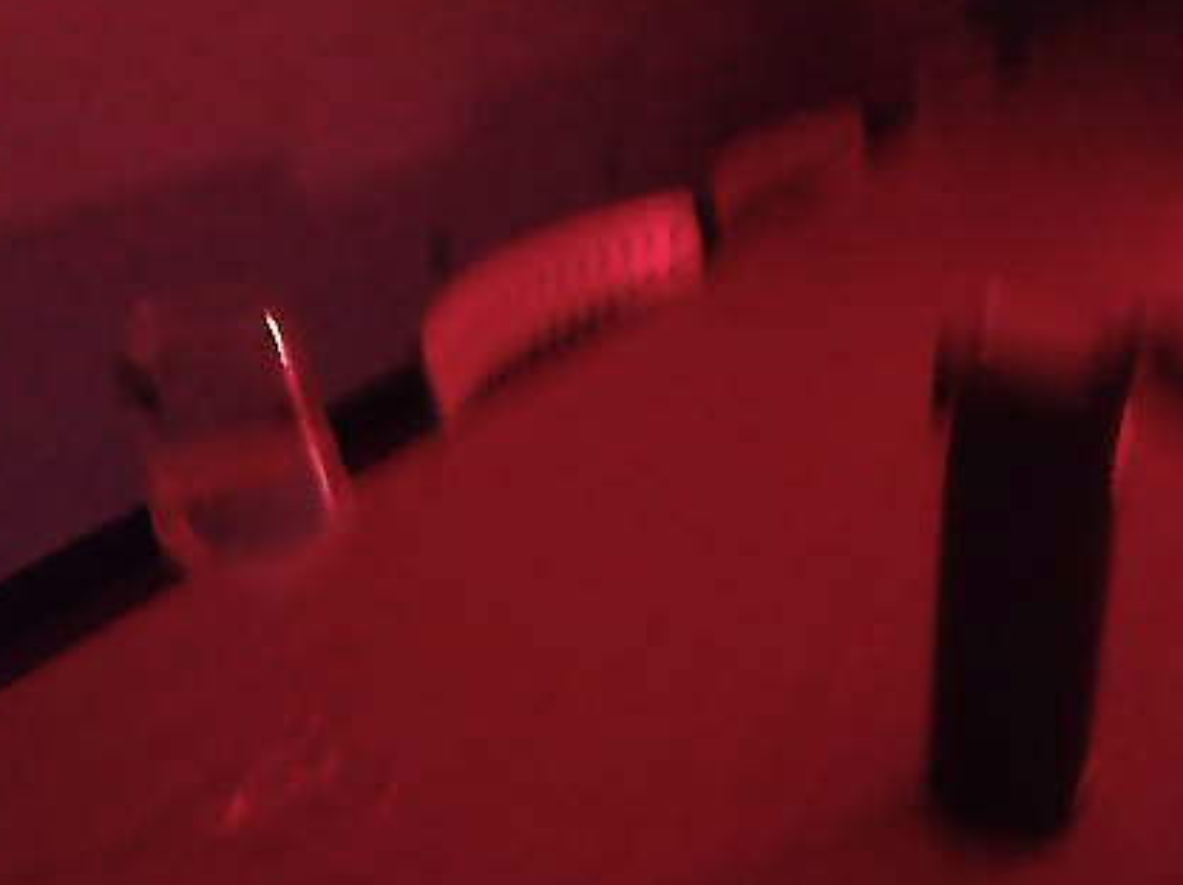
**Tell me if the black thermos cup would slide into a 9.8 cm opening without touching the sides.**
Yes.

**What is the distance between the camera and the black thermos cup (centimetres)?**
44

